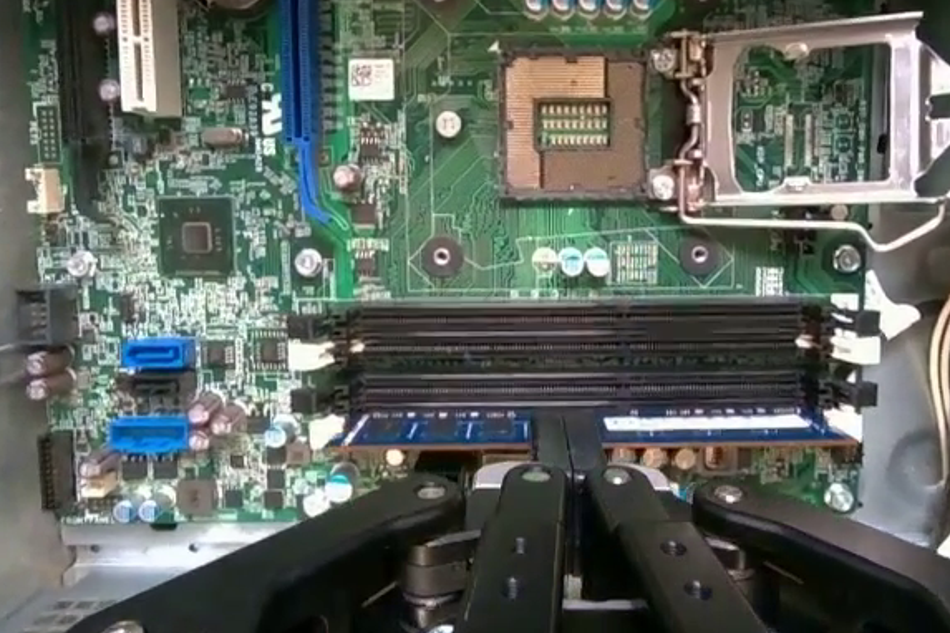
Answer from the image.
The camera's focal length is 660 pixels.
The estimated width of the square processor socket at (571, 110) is 40 mm.
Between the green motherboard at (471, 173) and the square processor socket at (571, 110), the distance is 33 mm.
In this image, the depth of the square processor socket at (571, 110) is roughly 186 mm.
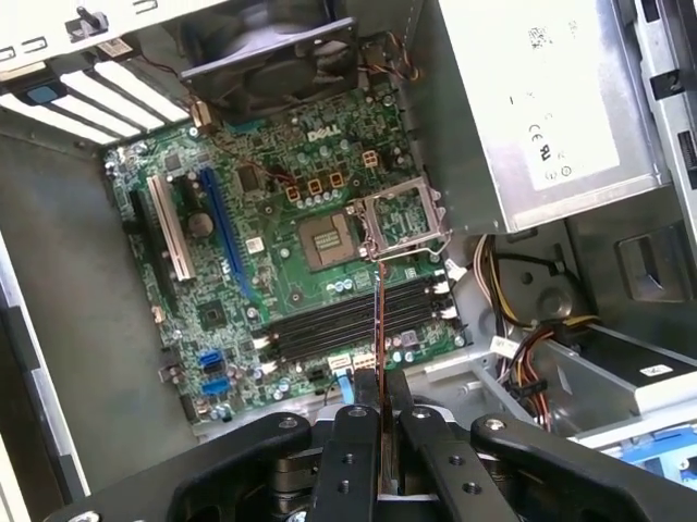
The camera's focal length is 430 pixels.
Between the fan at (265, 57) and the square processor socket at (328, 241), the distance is 162 mm.
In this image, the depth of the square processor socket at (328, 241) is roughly 350 mm.
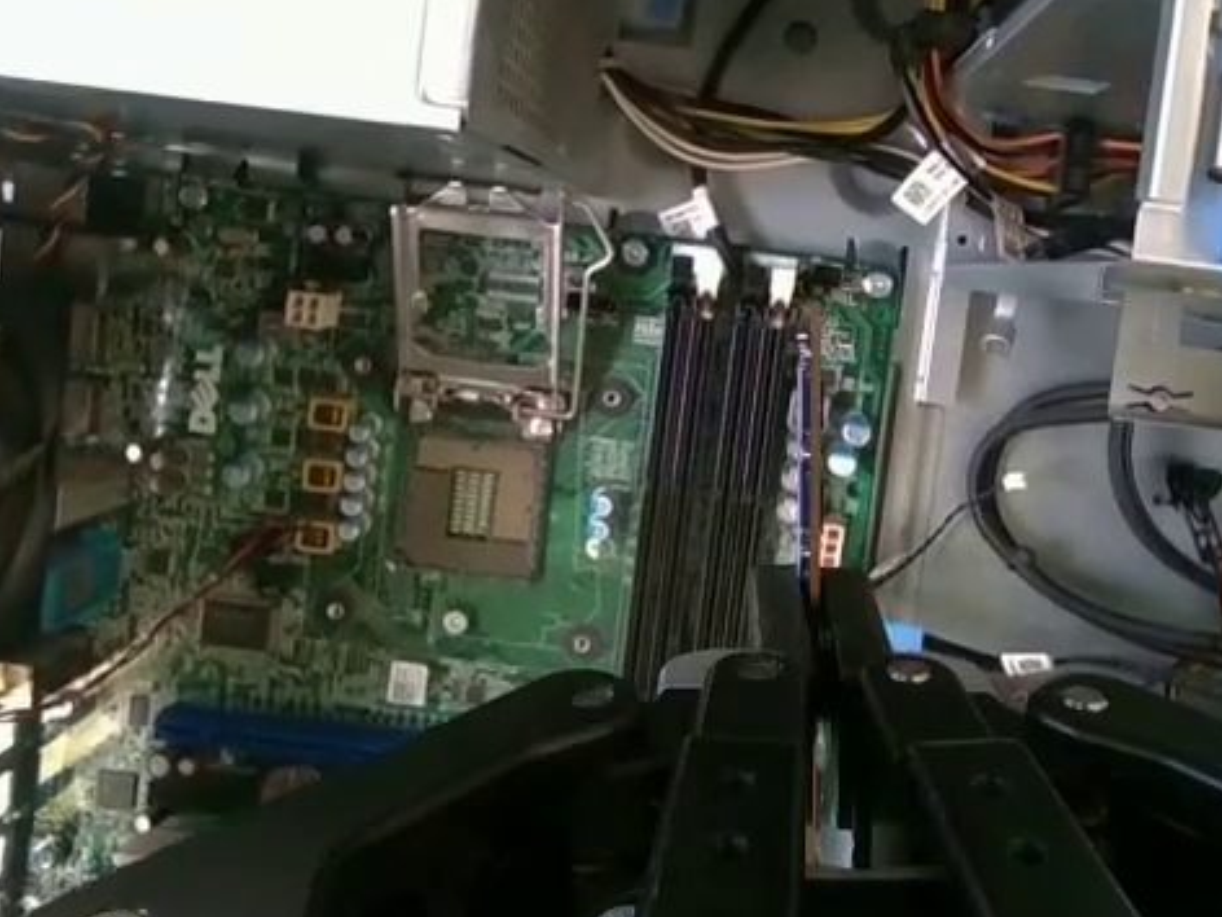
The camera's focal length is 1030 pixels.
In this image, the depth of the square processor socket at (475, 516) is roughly 304 mm.
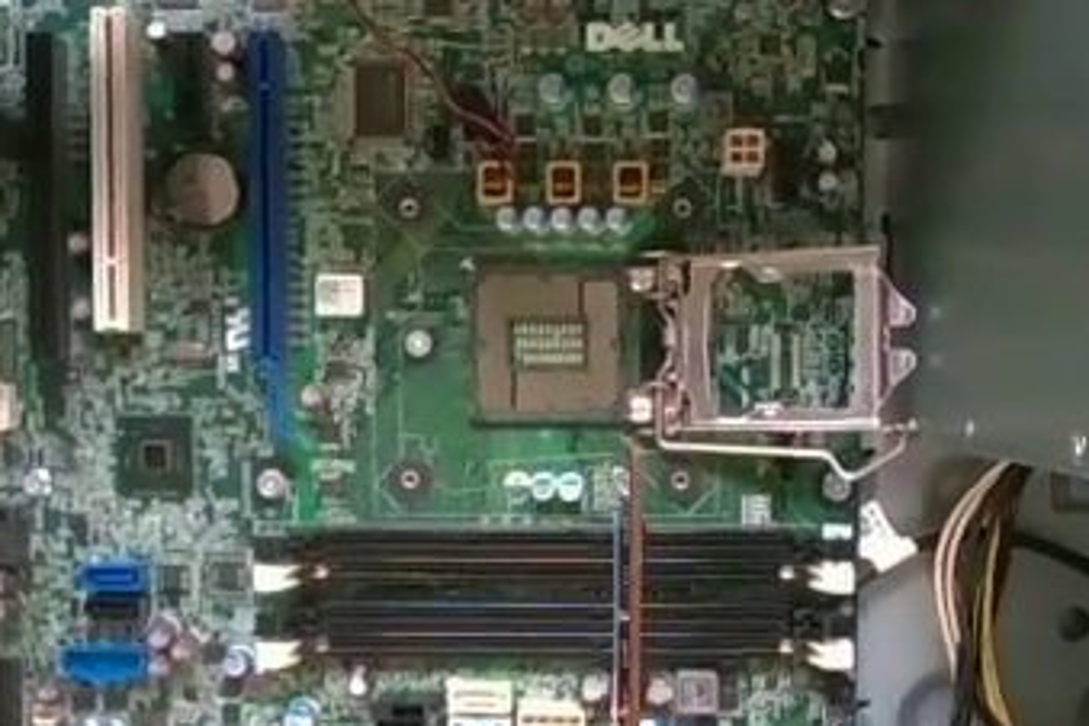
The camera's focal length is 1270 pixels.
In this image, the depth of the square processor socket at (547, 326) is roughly 349 mm.
